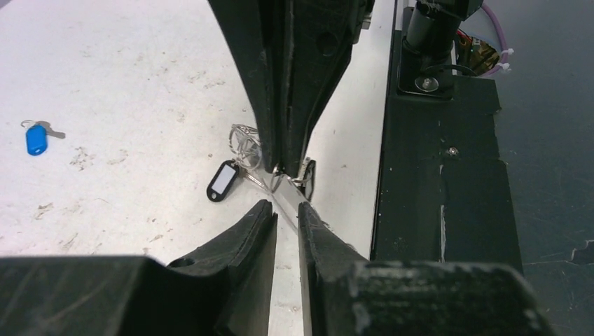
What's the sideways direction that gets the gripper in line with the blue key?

Left

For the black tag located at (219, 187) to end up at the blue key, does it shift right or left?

Left

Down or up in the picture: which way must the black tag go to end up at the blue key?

Up

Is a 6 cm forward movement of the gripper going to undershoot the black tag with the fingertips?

Yes

